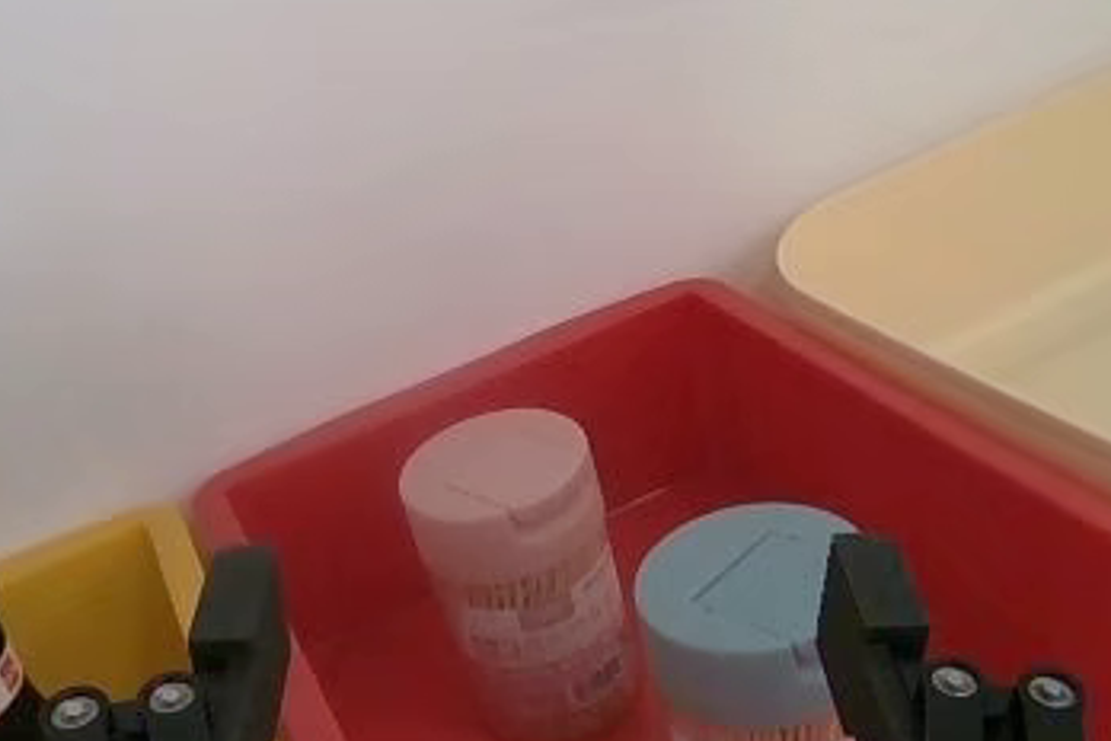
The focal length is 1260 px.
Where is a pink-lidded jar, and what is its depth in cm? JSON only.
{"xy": [515, 573], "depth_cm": 31.1}
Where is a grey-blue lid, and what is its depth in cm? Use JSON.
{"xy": [751, 701], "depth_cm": 24.5}
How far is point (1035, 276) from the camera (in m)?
0.467
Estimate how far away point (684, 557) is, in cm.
26.9
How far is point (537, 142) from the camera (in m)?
0.385
